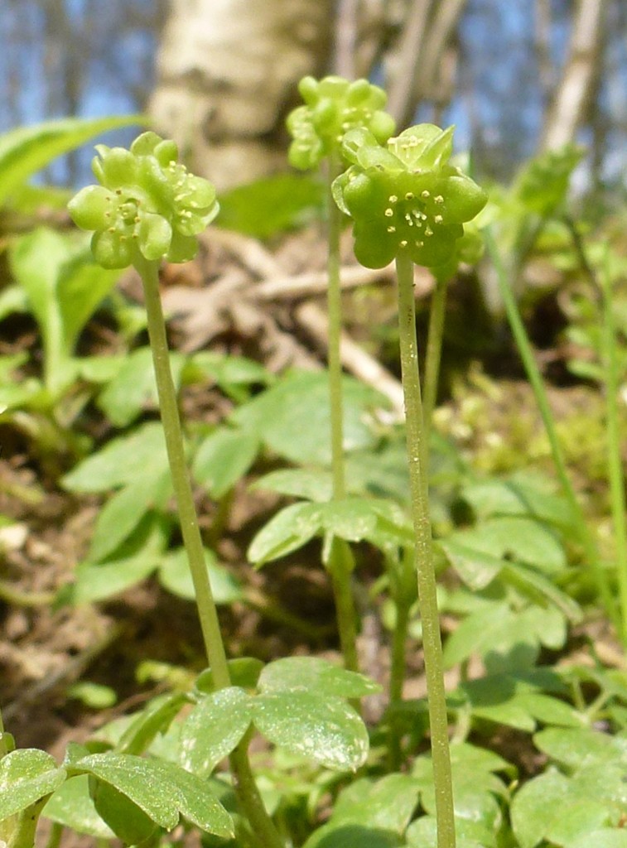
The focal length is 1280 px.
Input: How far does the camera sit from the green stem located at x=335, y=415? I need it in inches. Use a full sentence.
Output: In camera coordinates, the green stem located at x=335, y=415 has a depth of 3.6 inches.
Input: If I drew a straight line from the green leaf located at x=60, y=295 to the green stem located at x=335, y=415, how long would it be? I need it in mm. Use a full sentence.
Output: The segment joining the green leaf located at x=60, y=295 and the green stem located at x=335, y=415 has a length of 68 millimeters.
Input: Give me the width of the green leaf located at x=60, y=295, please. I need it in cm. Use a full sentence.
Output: The green leaf located at x=60, y=295 measures 1.0 centimeters across.
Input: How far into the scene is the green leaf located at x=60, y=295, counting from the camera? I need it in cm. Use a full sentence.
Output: The camera is separated from the green leaf located at x=60, y=295 by 14.9 centimeters.
